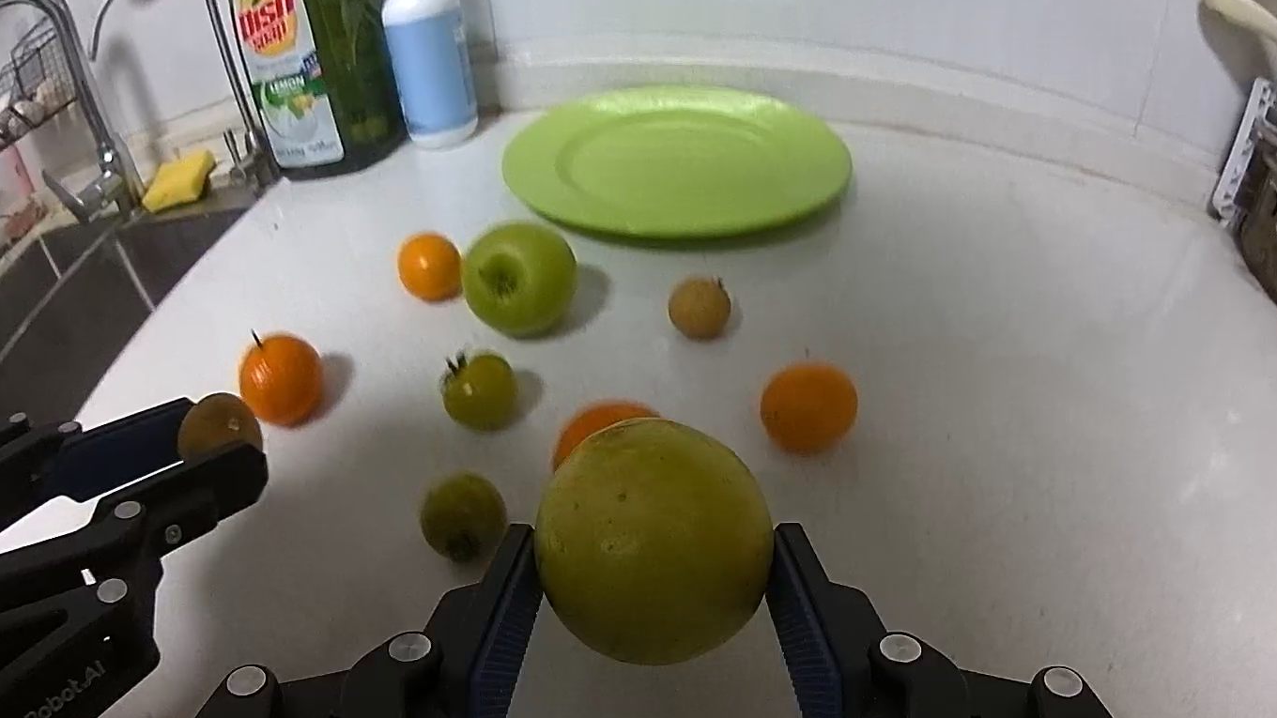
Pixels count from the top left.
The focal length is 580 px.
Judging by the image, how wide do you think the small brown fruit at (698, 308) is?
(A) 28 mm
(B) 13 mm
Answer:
(A)
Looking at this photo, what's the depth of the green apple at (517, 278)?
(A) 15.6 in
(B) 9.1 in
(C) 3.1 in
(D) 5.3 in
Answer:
(B)
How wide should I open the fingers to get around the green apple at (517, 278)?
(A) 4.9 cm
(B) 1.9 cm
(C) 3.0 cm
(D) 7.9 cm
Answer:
(A)
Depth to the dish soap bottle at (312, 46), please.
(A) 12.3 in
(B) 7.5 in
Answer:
(A)
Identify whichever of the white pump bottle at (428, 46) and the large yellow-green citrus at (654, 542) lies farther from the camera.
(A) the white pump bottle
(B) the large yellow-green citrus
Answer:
(A)
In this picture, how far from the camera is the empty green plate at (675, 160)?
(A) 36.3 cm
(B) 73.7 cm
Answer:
(A)
